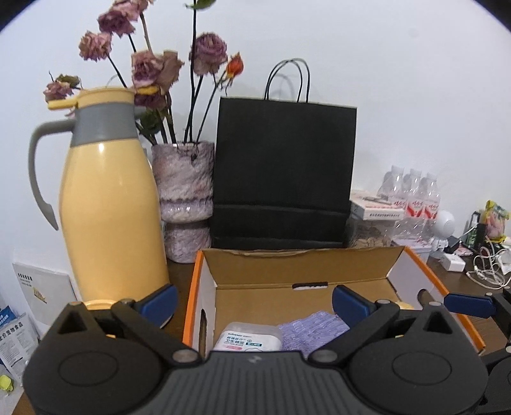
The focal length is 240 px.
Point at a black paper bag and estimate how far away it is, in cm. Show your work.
Pixel: (285, 175)
Edges: (213, 170), (351, 180)
Span in pixels = sqrt((351 - 213)**2 + (180 - 170)**2) = 138 px
Physical span ~ 25.2 cm
Distance = focal length * physical span / span in pixels = 240 * 25.2 / 138 = 43.8 cm
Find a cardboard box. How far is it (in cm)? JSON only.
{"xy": [320, 264], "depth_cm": 33.8}
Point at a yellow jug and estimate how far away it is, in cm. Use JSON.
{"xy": [111, 207], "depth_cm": 21.5}
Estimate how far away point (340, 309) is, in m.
0.124
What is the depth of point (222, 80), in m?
0.258
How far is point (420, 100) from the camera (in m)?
0.439
